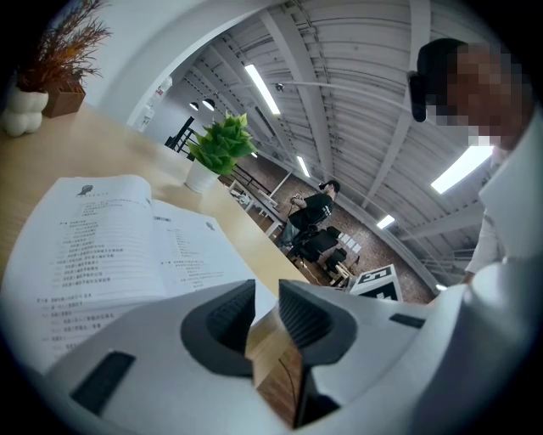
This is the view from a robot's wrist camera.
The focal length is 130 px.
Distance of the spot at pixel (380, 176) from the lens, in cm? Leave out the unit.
212.2
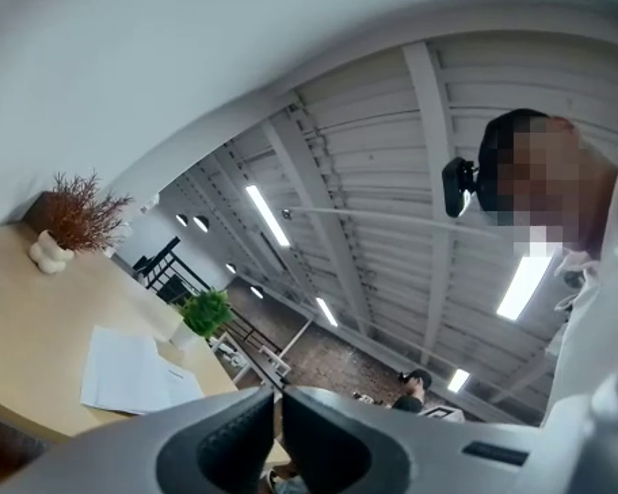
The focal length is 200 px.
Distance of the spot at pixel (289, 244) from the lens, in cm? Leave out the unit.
348.2
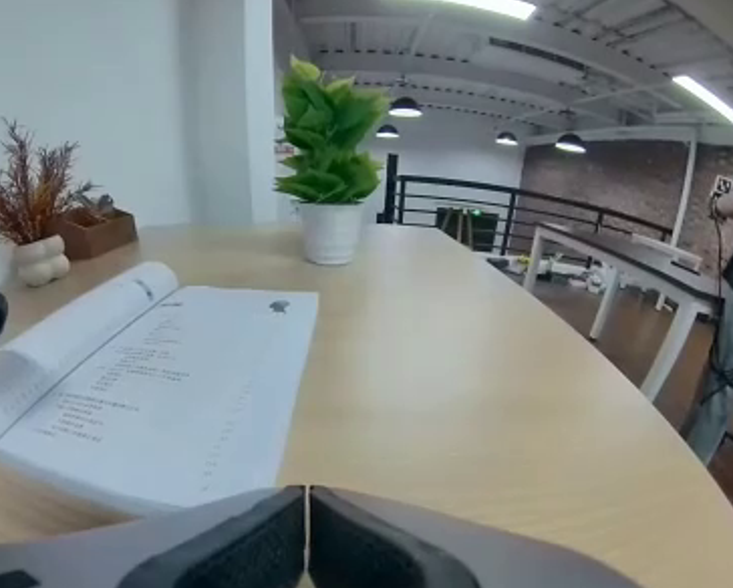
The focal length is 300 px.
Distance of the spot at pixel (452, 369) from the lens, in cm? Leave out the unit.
23.8
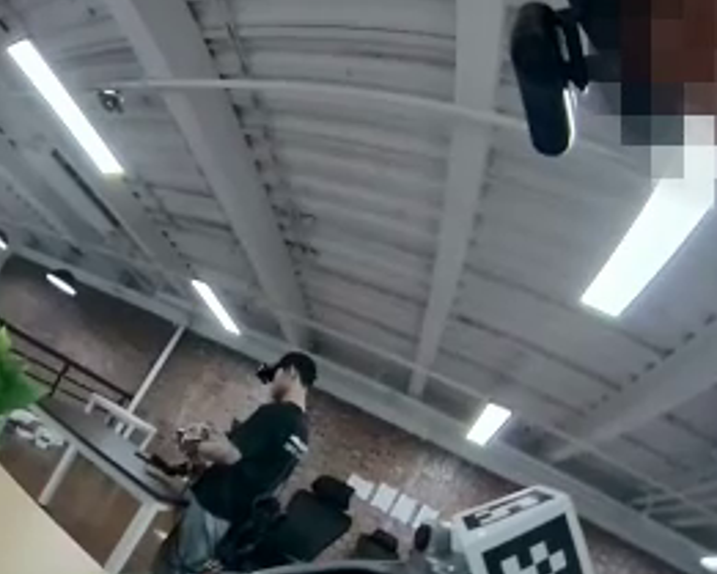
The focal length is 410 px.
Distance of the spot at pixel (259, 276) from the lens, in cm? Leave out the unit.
372.7
